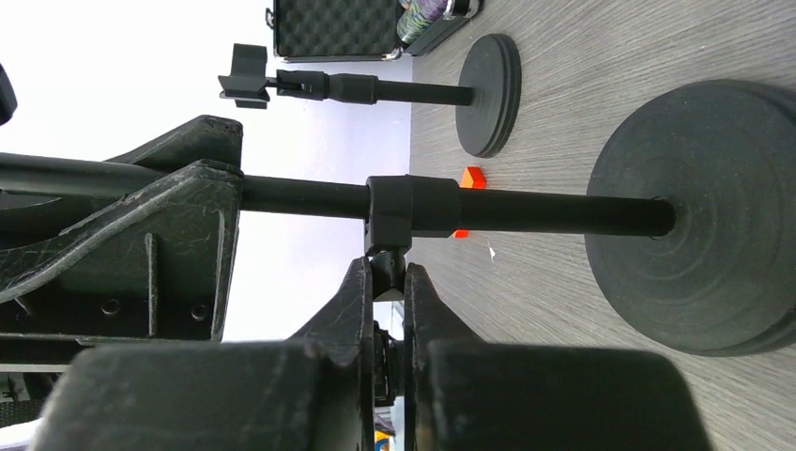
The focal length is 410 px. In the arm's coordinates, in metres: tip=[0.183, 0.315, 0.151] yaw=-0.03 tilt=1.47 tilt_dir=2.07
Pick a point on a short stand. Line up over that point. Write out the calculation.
Short stand: pixel (484, 96)
Going straight down, the gripper lands at: (391, 272)
Gap right in the picture ≈ -0.158 m (as if seen from straight overhead; perspective puts the point's pixel right of the landing spot)
Gap up in the picture ≈ 0.158 m
Picture right, in the arm's axes = (cos(yaw), sin(yaw)) = (cos(-0.03), sin(-0.03)) = (1.000, -0.030)
Picture up, in the arm's axes = (-sin(yaw), cos(yaw)) = (0.030, 1.000)
Move = gap right · picture right + gap up · picture up = -0.158 · (1.000, -0.030) + 0.158 · (0.030, 1.000) = (-0.153, 0.163) m
Goal = tip + move = (0.183, 0.315) + (-0.153, 0.163) = (0.030, 0.478) m
Length of the move = √((-0.153)² + 0.163²) = 0.224 m
Lined up before moving (within 0.02 m)? 0.224 ≥ 0.02, so no
